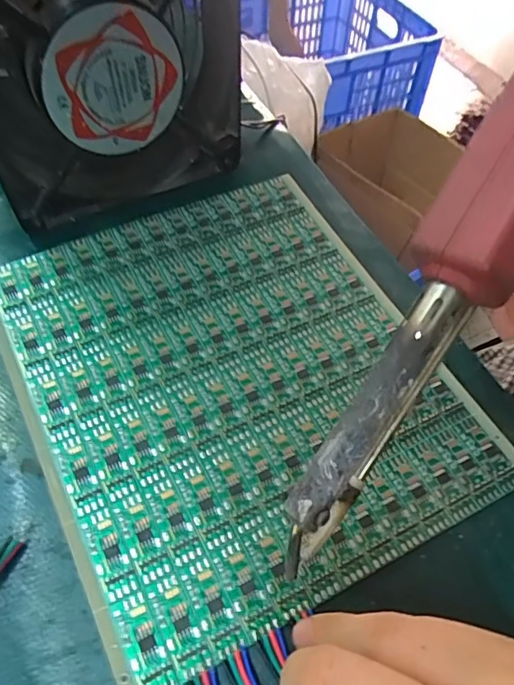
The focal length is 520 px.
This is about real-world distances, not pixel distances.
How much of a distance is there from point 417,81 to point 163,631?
52.80 inches

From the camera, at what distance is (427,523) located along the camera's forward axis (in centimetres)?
18.4

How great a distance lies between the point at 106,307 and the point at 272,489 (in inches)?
4.41

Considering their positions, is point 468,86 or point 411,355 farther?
point 468,86

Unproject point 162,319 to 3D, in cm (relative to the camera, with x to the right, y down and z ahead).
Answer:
(-4.2, -1.0, 23.5)

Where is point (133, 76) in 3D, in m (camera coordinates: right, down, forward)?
(-0.052, -0.112, 0.235)

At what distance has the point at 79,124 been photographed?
239 mm

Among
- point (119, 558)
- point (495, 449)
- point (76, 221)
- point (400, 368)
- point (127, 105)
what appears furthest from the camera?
point (76, 221)

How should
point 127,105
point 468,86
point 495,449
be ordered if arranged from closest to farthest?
point 495,449, point 127,105, point 468,86

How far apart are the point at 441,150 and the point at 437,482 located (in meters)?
1.253

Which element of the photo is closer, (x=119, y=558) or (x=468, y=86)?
(x=119, y=558)

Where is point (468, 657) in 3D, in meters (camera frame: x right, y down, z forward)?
(0.048, 0.072, 0.111)

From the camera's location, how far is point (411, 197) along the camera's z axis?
1.296 m

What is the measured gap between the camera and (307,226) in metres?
0.274

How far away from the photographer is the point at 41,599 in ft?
0.552

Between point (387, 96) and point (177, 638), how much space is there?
50.76 inches

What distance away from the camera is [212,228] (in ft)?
0.877

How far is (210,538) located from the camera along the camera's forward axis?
0.180 meters

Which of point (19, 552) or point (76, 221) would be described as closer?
point (19, 552)

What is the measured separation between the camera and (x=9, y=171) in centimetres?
24.3

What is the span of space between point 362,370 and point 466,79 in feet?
6.189

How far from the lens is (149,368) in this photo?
0.221 meters
